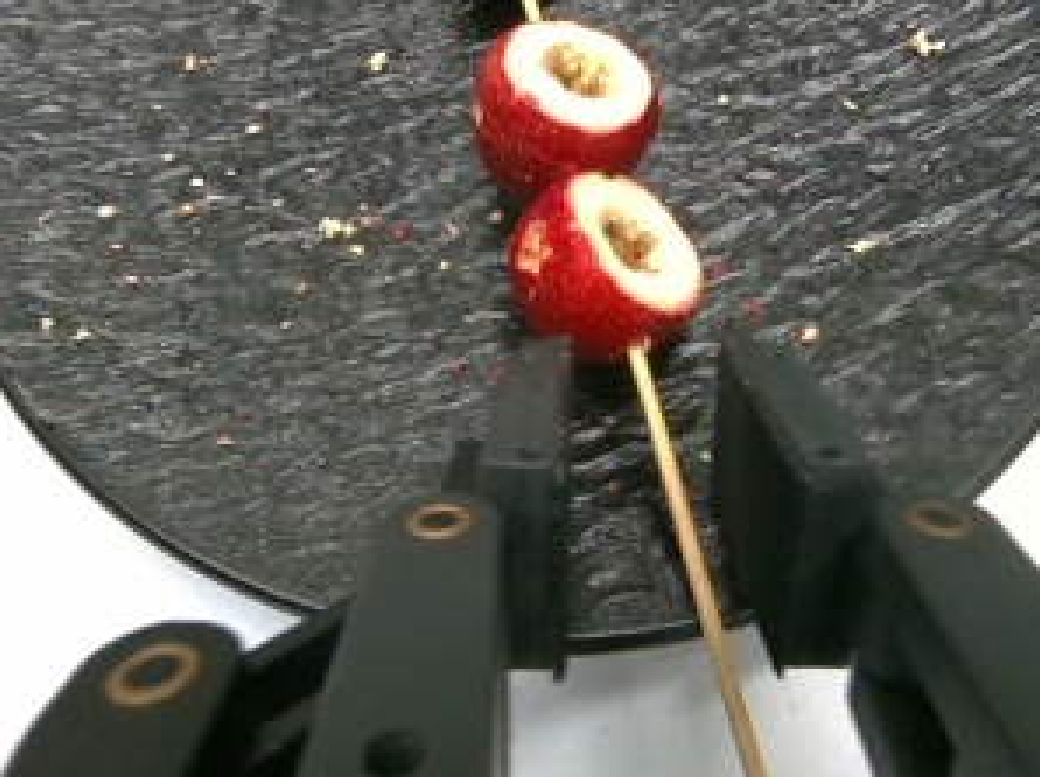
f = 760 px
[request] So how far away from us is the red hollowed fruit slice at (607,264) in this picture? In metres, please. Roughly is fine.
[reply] Approximately 0.09 m.
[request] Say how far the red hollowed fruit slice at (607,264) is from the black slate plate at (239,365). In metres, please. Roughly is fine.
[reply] Approximately 0.06 m.
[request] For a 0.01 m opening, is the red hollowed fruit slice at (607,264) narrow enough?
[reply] No.
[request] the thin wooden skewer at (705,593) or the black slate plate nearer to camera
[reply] The thin wooden skewer.
